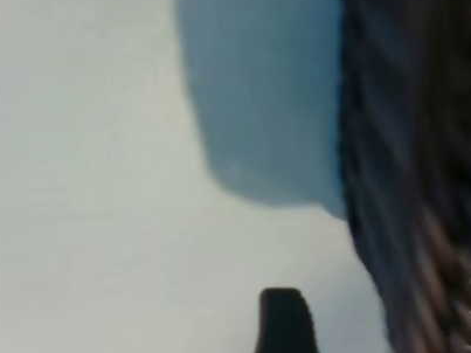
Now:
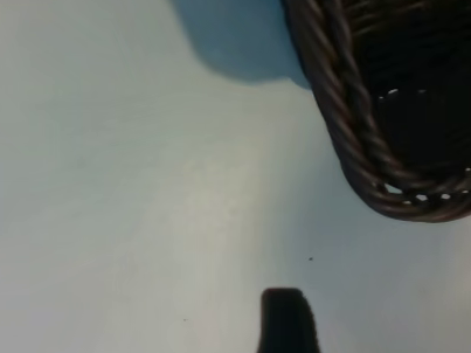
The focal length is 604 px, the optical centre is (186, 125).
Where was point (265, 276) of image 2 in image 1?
out of view
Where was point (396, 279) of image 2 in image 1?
out of view
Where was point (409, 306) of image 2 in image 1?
out of view
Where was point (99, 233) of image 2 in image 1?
out of view
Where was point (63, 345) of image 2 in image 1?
out of view
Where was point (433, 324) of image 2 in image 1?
out of view
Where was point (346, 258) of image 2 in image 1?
out of view
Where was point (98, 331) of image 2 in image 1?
out of view
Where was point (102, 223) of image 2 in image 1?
out of view
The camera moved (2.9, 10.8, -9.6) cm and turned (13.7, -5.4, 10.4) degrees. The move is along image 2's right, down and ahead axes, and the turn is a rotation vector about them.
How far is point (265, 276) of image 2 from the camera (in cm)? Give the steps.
Same point in image 1: out of view, so can't triangulate
Estimated depth: about 29.3 cm
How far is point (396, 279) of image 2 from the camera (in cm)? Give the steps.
Same point in image 1: out of view, so can't triangulate
Estimated depth: about 31.2 cm
